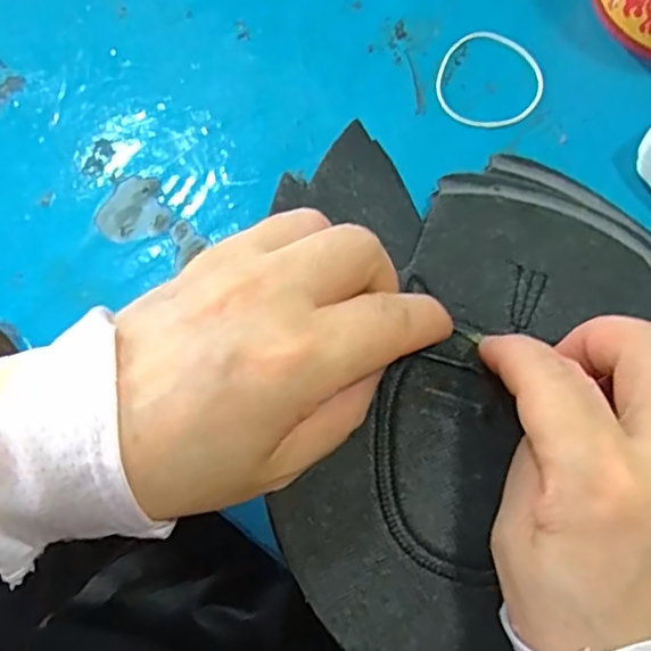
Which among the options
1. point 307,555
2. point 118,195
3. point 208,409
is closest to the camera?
point 208,409

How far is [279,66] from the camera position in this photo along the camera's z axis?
1.168ft

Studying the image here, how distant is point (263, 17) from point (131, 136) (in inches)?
3.87

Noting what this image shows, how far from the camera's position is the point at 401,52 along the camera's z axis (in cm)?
35.8

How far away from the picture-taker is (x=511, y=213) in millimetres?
261

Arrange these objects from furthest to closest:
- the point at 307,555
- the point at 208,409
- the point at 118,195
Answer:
1. the point at 118,195
2. the point at 307,555
3. the point at 208,409

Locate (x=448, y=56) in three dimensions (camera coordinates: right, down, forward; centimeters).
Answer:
(6.6, -14.3, 35.5)

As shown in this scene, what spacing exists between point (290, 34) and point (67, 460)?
0.882 feet

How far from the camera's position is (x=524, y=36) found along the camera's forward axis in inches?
14.06

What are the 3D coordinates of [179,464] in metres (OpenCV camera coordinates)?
(-0.041, 0.039, 0.185)

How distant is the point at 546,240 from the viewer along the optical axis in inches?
10.12

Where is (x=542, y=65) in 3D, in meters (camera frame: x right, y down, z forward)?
(0.115, -0.138, 0.353)

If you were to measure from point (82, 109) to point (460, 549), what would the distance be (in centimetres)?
28.5

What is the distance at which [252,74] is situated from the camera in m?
0.357

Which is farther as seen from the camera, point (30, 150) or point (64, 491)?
point (30, 150)

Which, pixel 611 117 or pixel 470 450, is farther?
pixel 611 117

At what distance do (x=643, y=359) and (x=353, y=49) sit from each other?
0.240 meters

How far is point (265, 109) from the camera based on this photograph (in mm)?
351

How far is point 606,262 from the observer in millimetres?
254

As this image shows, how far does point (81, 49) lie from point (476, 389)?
11.07 inches

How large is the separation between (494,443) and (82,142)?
253 mm

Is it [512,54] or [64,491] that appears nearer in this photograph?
[64,491]

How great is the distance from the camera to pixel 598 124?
341 millimetres
